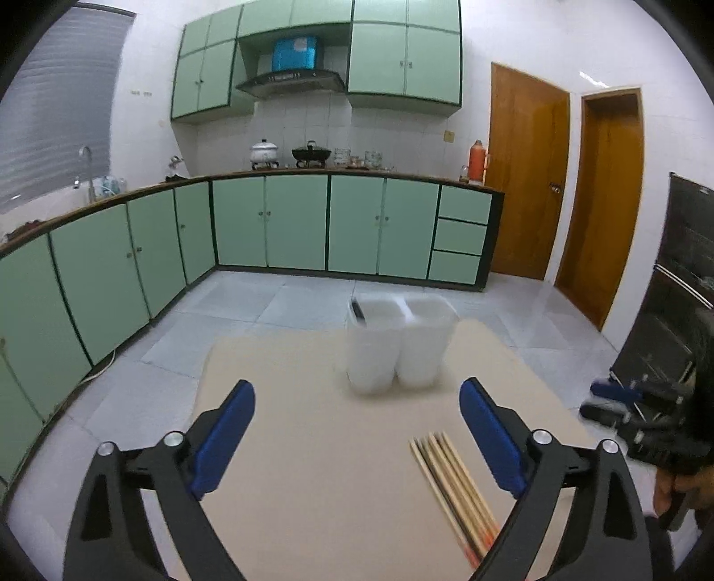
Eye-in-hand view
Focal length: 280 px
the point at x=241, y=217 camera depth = 1.85 m
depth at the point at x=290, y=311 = 1.57 m
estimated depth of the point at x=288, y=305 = 1.63 m
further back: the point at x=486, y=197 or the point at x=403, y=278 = the point at x=403, y=278
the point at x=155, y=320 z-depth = 1.36 m
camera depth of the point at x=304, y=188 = 1.72 m
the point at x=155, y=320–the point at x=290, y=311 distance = 0.88 m
